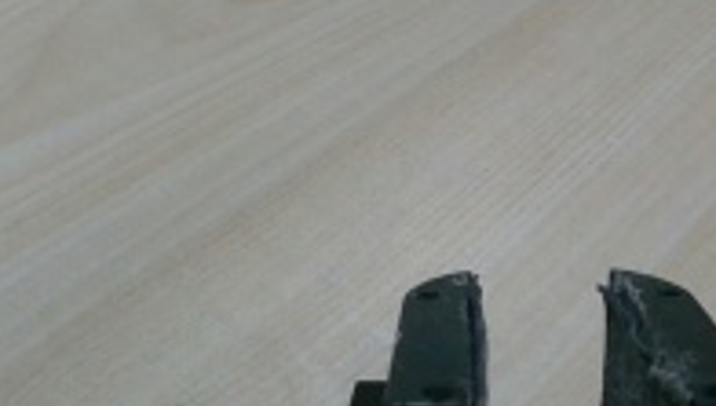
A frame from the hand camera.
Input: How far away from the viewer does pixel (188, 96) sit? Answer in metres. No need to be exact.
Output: 0.21 m
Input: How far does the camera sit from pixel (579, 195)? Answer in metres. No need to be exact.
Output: 0.21 m
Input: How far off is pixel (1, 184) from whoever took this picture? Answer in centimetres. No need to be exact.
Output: 19 cm
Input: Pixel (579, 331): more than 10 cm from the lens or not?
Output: Yep
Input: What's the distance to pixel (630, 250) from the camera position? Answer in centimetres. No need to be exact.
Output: 20 cm
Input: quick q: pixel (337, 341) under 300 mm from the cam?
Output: Yep
